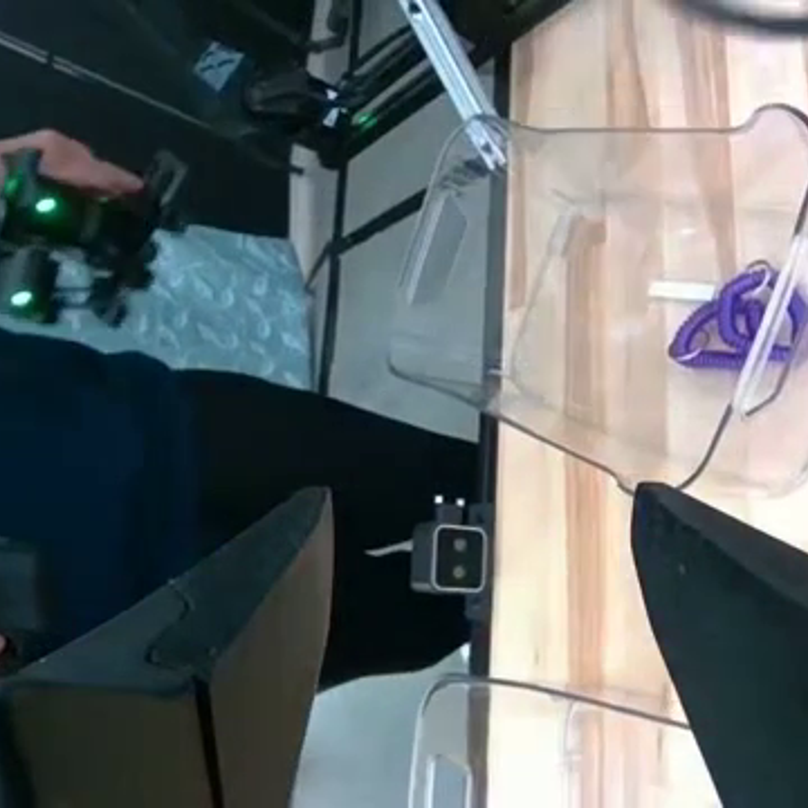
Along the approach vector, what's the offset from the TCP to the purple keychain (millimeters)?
roughly 286 mm
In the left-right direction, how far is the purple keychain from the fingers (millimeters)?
right 152 mm
